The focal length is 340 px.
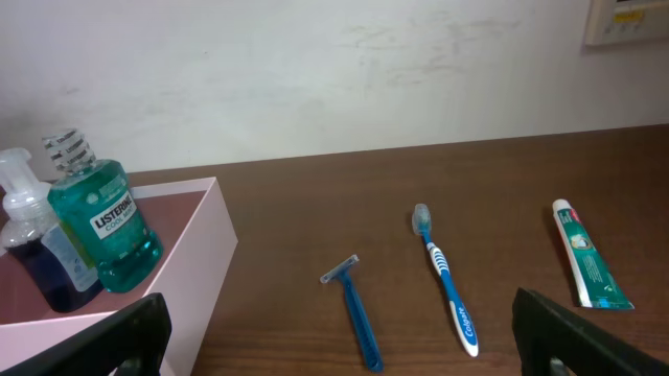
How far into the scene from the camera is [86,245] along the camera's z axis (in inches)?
13.37

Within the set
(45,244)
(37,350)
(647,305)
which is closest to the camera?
(37,350)

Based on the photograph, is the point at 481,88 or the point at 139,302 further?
the point at 481,88

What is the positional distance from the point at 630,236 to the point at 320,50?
0.475 meters

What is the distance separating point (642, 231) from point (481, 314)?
0.214 metres

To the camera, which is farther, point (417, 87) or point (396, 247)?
point (417, 87)

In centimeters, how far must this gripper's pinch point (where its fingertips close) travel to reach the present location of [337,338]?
21.4

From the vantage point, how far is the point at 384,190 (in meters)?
0.492

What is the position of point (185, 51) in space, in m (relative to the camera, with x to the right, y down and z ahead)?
(-0.248, -0.229, 0.572)

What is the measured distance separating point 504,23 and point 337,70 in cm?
26.6

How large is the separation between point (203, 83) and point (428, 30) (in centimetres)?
38.8

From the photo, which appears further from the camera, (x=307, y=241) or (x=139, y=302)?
(x=307, y=241)

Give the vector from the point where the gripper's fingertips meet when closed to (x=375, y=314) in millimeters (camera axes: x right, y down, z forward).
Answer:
(40, 80, 208)

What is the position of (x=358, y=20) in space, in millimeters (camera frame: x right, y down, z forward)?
(42, -261, 529)

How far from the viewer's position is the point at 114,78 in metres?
0.605

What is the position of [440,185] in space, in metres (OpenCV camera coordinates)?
(0.156, -0.002, 0.486)

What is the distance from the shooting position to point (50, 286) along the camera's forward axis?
1.115ft

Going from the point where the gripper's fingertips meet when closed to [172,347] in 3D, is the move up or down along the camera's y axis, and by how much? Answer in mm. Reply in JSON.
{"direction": "down", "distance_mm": 87}

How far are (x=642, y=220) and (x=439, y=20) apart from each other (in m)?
0.373

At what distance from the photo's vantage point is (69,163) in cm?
31.9

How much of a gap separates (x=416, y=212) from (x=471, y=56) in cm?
30.6

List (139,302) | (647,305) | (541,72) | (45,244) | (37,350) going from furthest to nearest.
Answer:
(541,72), (45,244), (647,305), (37,350), (139,302)

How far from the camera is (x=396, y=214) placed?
1.432 feet

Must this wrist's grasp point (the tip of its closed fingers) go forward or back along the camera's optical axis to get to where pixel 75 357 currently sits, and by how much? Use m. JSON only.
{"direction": "back", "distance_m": 0.030}

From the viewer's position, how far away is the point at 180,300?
272mm

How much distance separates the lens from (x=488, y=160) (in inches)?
20.90

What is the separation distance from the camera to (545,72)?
1.778ft
